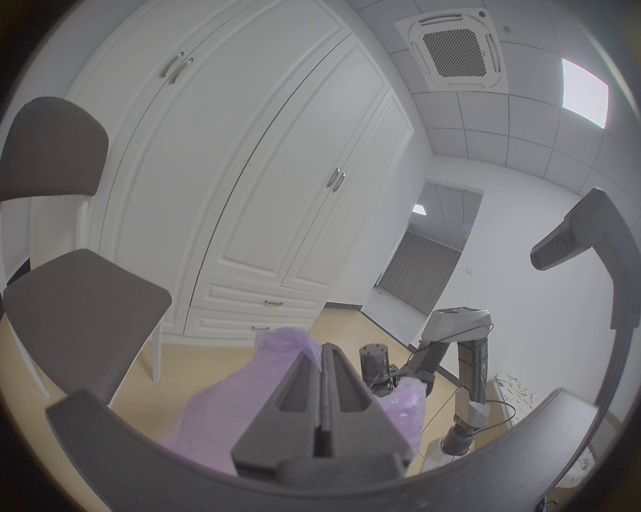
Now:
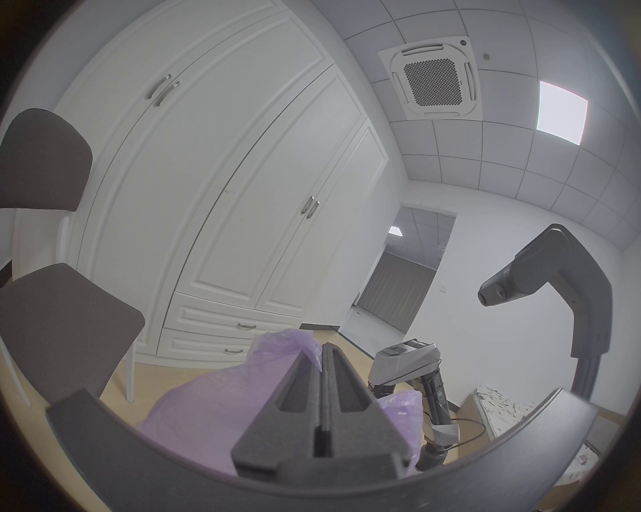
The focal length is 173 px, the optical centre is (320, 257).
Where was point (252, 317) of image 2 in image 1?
[279, 293]
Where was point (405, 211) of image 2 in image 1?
[429, 188]
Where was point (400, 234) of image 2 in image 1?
[423, 213]
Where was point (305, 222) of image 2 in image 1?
[331, 195]
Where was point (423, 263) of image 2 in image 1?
[447, 244]
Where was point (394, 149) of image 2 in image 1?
[417, 122]
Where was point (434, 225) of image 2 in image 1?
[459, 204]
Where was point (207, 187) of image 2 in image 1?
[230, 160]
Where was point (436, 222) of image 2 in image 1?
[462, 201]
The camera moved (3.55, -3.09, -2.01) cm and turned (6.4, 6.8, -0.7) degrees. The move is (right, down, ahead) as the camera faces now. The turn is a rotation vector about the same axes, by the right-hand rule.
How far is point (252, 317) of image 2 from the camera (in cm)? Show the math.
In image 1: (279, 293)
Lens distortion: small
Corrected for the turn = (279, 293) rotated by (-6.4, -6.8, 0.7) degrees = (254, 315)
Disparity in x = 254 − 252 = 2 px, too small to triangulate
Estimated depth ≈ 84.1 cm
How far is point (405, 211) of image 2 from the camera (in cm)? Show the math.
In image 1: (429, 188)
Lens distortion: too large to triangulate
Estimated depth ≈ 374.3 cm
